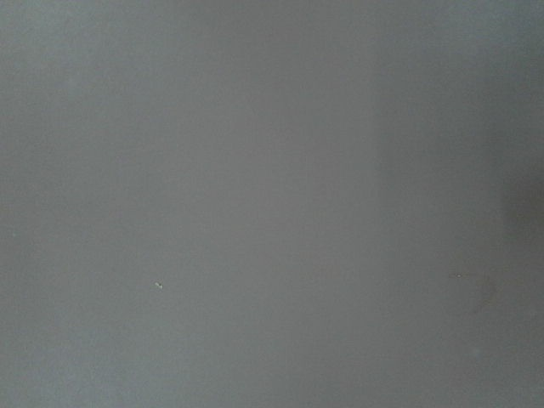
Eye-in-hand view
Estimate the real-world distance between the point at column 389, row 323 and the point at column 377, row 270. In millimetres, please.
49
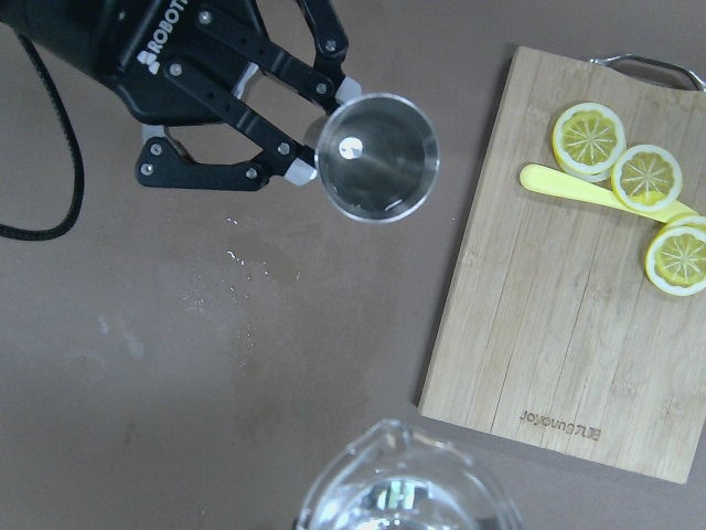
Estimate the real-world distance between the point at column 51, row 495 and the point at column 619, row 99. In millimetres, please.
620
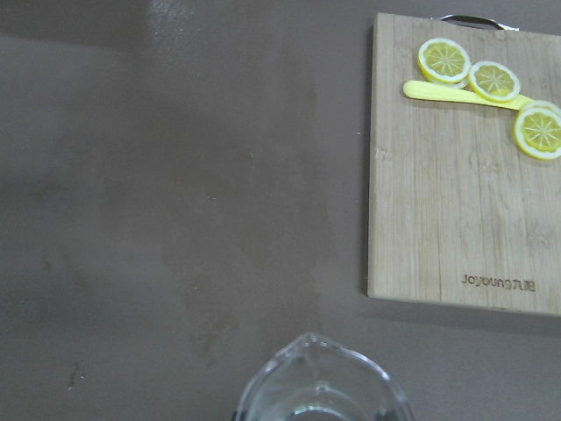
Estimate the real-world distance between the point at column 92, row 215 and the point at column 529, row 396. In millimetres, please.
438
